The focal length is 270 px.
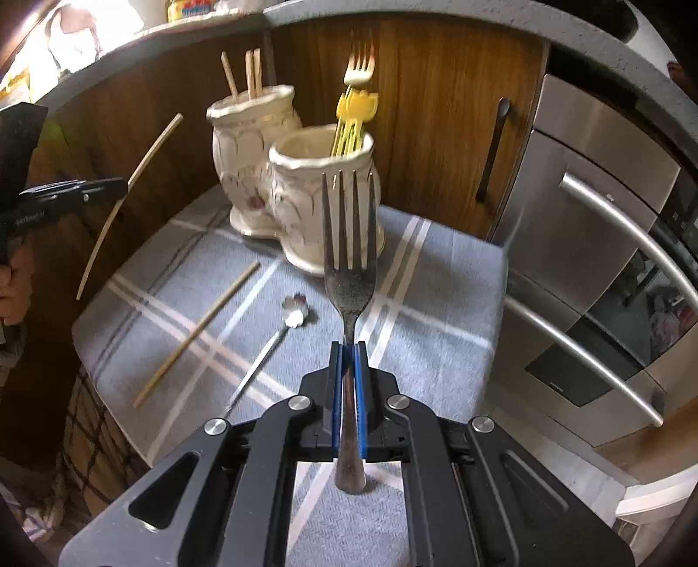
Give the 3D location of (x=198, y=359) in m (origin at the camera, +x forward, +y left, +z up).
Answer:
(0.204, 0.128, -0.063)

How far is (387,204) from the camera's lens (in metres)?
0.464

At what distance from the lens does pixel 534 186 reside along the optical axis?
10.29 inches

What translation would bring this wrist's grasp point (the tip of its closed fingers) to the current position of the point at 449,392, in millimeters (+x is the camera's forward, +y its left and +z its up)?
(54, -78, -44)

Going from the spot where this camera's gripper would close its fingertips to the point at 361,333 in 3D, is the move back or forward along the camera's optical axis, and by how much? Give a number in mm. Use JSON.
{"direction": "forward", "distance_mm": 90}

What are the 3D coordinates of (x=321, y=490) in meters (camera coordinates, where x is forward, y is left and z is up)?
(0.142, 0.016, -0.138)

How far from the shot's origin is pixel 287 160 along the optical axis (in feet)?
0.550

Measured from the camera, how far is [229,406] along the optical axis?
18.0 centimetres

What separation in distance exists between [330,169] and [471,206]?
0.271 metres

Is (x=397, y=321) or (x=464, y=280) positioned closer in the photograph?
(x=397, y=321)

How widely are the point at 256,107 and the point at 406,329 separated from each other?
0.728 feet

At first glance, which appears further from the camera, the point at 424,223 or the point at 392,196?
the point at 392,196

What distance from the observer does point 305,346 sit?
0.699ft

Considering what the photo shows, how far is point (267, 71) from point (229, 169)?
382 millimetres

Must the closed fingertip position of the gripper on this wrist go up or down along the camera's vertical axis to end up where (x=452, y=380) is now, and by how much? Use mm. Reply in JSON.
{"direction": "down", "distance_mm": 36}

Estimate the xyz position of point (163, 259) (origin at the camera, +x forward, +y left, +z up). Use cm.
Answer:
(28.1, 22.9, 3.4)

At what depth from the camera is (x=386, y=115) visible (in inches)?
13.45

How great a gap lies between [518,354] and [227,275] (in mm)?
533

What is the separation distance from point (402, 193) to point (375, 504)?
425 mm

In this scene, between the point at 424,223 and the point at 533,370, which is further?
the point at 533,370

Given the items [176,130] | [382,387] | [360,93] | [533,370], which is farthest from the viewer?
[533,370]

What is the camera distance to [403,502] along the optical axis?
0.134 meters

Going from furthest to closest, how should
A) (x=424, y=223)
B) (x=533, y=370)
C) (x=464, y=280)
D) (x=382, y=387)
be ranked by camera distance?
(x=533, y=370) → (x=424, y=223) → (x=464, y=280) → (x=382, y=387)

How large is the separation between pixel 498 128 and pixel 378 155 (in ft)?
0.698

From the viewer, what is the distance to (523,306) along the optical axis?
346 millimetres

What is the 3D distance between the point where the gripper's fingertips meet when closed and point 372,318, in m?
0.102

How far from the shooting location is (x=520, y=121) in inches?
8.66
